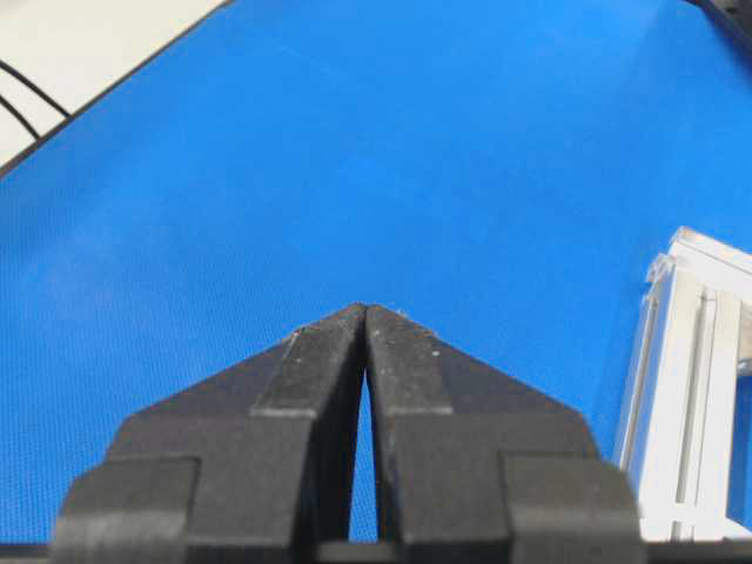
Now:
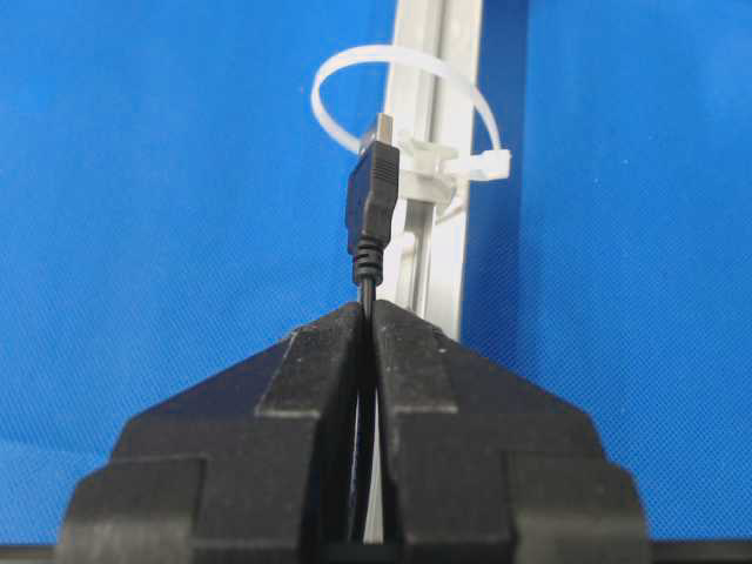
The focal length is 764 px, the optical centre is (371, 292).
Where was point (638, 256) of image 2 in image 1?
out of view
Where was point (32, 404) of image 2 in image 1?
out of view
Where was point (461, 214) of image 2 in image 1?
out of view
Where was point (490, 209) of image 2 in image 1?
out of view
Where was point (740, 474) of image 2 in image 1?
out of view
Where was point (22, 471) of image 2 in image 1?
out of view
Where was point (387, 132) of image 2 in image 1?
out of view
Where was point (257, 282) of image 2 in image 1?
out of view
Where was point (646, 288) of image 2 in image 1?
out of view
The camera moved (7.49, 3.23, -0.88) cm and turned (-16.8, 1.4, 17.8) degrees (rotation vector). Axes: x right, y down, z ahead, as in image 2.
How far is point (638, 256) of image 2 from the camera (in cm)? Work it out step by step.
Match in image 1: out of view, so can't triangulate
Depth ≈ 25.5 cm
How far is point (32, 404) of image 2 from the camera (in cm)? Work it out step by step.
Match in image 1: out of view, so can't triangulate
Depth ≈ 22.0 cm
